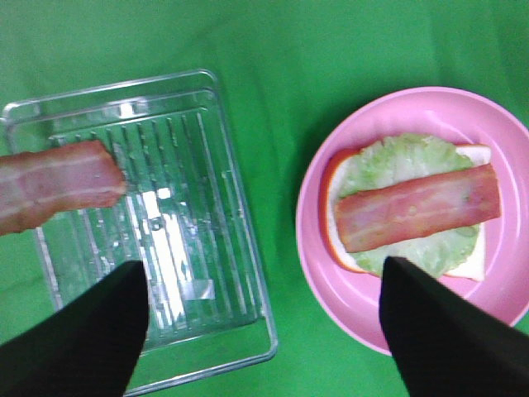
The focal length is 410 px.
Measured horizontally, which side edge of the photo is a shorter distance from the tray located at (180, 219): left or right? Left
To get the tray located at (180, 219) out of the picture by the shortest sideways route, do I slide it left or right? Left
